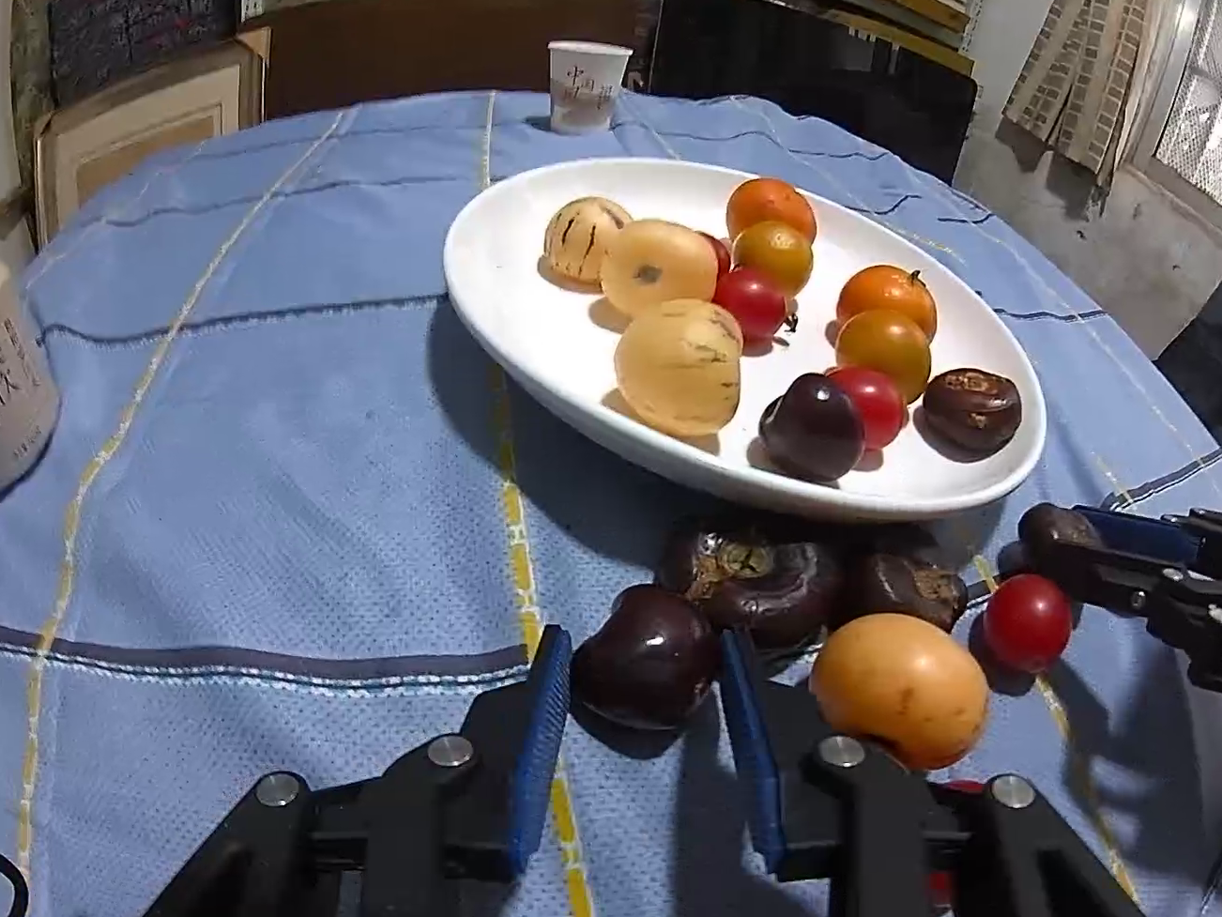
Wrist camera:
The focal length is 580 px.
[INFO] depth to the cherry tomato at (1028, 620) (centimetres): 13.8
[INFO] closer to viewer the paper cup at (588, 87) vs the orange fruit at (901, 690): orange fruit
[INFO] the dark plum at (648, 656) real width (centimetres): 2.7
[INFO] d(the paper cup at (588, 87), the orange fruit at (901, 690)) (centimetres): 49.3
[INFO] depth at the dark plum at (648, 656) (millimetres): 117
